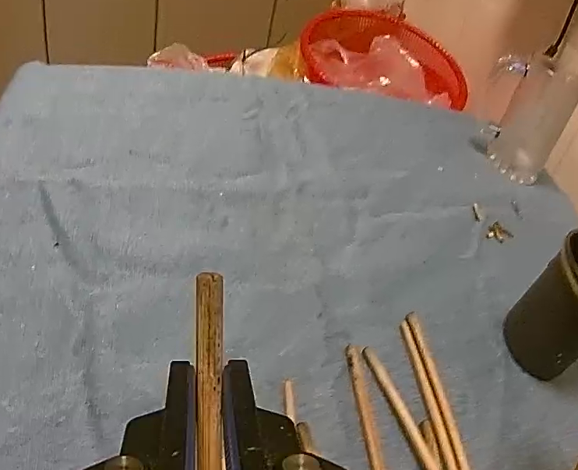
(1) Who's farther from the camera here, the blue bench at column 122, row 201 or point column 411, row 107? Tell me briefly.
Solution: Point column 411, row 107 is deeper.
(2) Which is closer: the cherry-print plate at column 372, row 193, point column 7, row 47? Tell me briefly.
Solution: I'd need a view that shows the cherry-print plate, and this one doesn't.
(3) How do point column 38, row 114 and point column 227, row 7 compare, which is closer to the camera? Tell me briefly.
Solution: Looks like point column 38, row 114.
